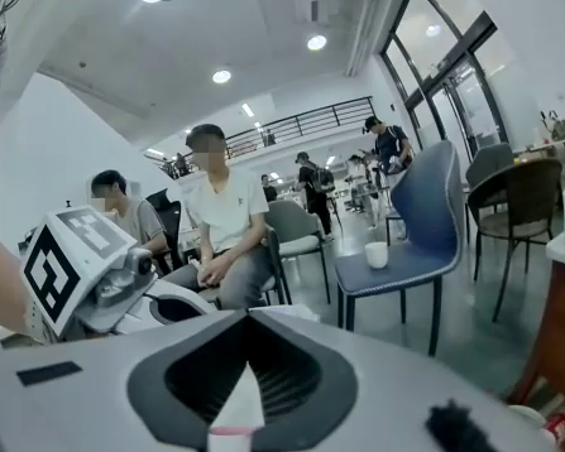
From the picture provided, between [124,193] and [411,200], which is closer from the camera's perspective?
[411,200]

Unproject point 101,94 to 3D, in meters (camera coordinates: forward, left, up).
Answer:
(3.388, 5.261, 3.968)

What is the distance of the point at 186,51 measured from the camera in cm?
354.4

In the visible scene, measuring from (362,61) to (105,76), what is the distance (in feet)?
24.853

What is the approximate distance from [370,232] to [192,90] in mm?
6681

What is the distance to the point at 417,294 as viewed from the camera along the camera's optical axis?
1.107 m

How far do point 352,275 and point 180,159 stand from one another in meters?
7.367

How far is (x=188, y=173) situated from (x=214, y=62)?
3904 millimetres

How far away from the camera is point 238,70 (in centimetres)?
492.8

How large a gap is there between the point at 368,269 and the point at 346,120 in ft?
20.853

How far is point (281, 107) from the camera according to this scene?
5921mm

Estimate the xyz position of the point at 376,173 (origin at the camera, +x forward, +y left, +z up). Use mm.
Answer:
(2180, -1136, 614)

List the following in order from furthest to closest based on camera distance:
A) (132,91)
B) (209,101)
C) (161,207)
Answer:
(209,101) > (132,91) > (161,207)

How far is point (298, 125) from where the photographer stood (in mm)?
5792

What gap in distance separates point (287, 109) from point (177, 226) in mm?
6166

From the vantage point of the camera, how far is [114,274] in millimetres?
117

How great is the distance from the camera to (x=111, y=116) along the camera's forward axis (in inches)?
158.60

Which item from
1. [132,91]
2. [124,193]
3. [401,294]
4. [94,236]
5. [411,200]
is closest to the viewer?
[94,236]

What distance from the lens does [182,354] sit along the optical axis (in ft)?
0.190

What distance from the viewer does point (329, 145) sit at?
5.948 m

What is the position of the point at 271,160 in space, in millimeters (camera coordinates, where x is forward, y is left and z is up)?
(6195, 351, 2190)

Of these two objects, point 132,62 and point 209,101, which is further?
point 209,101

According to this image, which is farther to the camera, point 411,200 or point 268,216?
point 268,216
